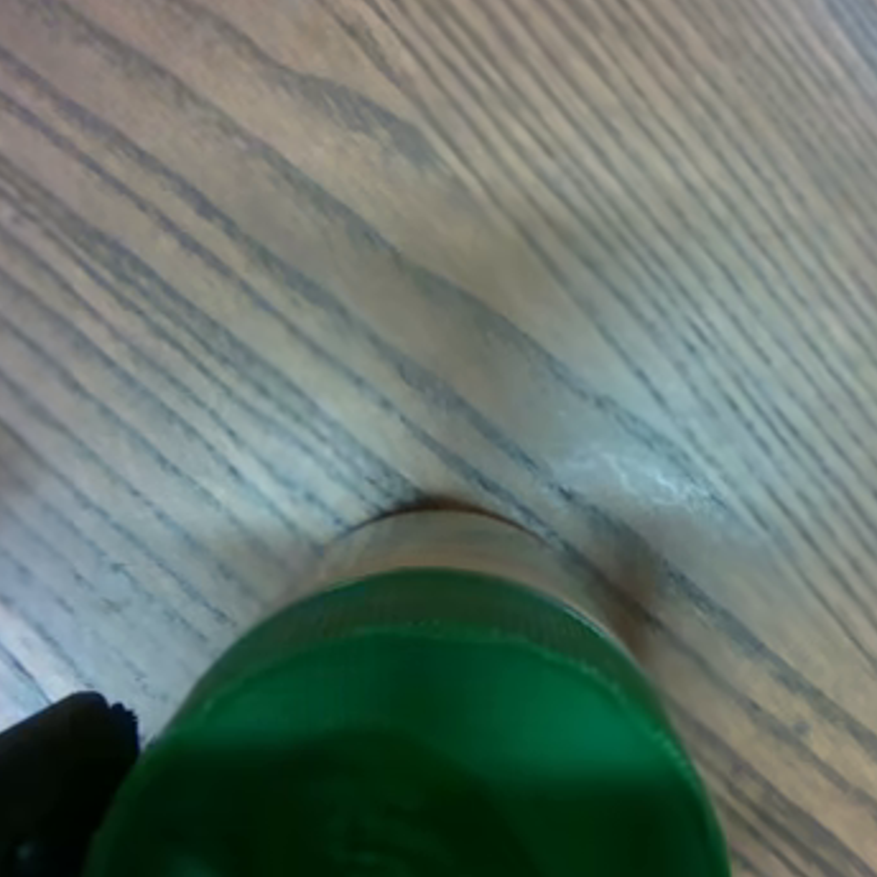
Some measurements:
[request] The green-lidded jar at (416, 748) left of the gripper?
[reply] Yes.
